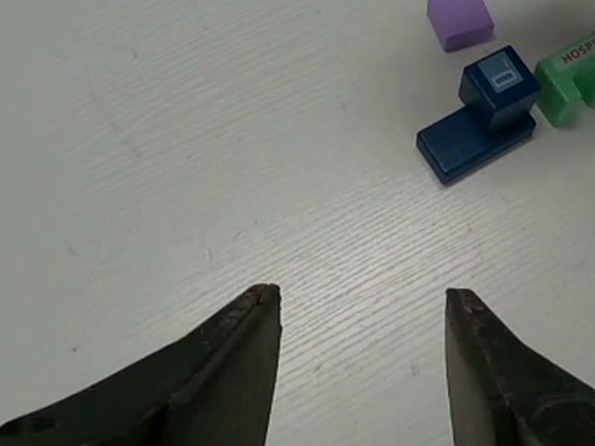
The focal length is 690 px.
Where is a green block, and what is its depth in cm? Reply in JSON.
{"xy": [585, 74], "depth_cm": 37.0}
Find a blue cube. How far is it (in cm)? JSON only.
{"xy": [499, 88], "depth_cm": 34.5}
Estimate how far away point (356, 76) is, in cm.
39.6
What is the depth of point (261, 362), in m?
0.138
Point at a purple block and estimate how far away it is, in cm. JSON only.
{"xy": [457, 13], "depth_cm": 39.3}
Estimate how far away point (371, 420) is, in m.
0.338
